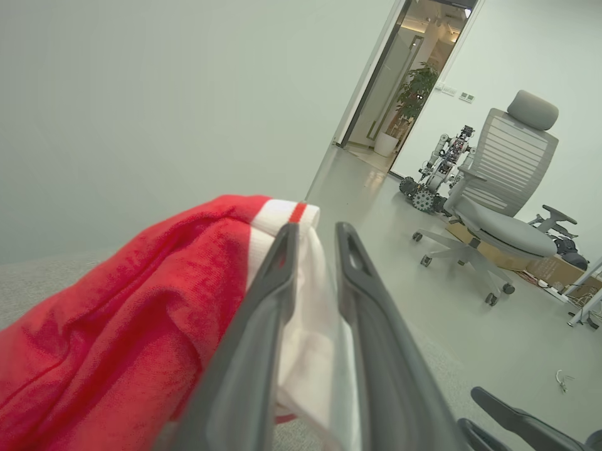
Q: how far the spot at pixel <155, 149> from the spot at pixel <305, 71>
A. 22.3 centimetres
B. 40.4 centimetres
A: B
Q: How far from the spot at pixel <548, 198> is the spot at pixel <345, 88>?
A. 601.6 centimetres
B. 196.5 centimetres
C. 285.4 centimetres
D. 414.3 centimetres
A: C
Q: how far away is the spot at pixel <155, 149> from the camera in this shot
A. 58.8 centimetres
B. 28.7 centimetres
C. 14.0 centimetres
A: A
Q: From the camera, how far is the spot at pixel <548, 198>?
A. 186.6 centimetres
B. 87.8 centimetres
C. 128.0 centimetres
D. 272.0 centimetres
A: D
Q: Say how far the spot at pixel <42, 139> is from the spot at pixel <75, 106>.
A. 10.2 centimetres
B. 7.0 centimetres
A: B
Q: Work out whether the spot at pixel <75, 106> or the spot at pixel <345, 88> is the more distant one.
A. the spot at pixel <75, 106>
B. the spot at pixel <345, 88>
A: B
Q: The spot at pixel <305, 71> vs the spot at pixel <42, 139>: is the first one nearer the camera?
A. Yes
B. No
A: B
